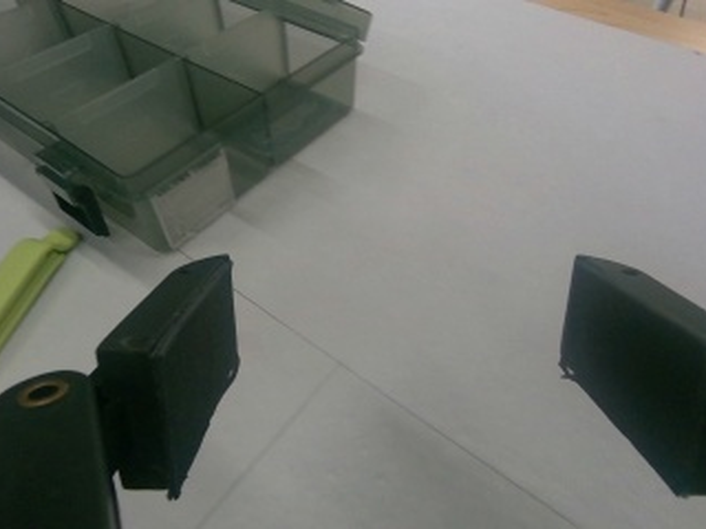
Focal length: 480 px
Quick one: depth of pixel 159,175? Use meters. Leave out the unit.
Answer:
0.164
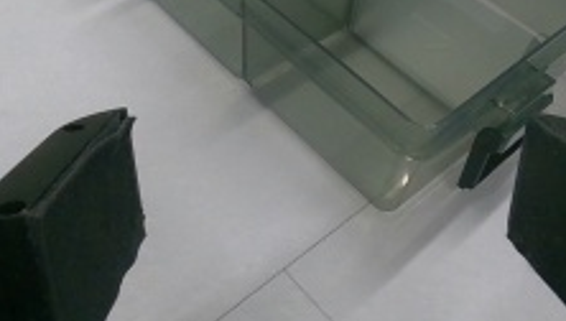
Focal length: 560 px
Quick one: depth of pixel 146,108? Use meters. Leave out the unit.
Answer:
0.176
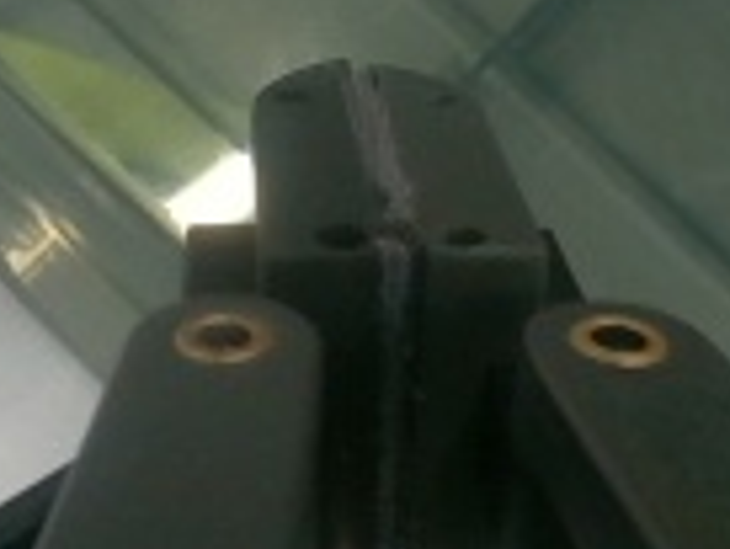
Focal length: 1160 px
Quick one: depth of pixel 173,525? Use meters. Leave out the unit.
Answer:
0.063
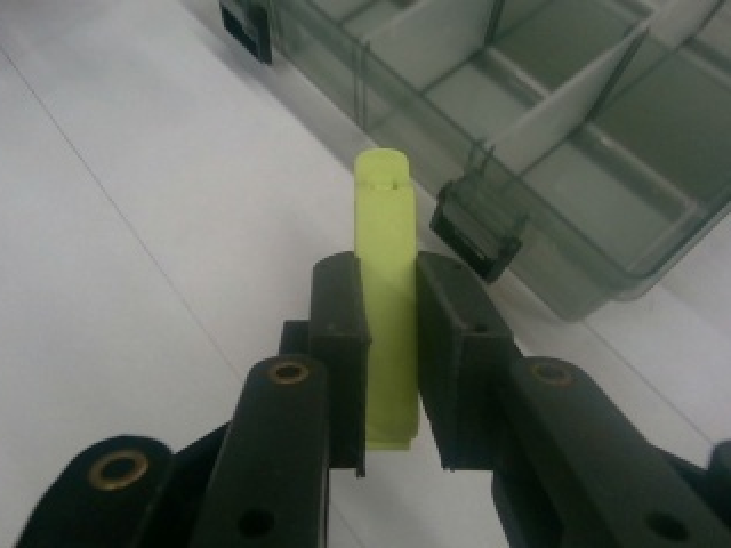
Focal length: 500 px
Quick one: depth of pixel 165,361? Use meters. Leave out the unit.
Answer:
0.153
